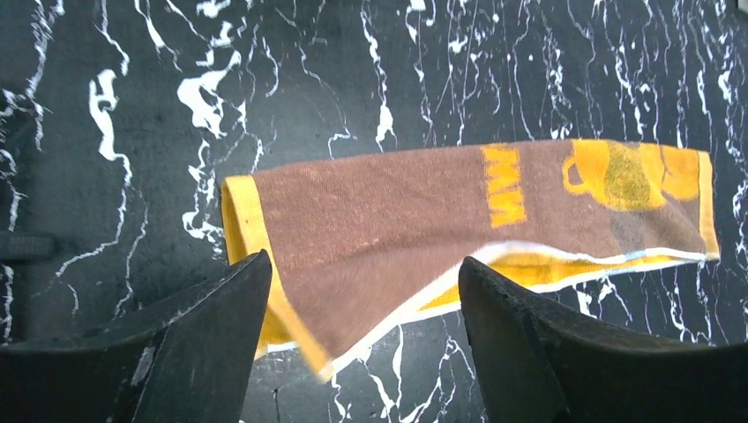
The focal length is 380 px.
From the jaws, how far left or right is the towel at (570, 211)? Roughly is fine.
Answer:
Right by 18 cm
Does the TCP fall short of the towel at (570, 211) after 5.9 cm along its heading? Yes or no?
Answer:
Yes
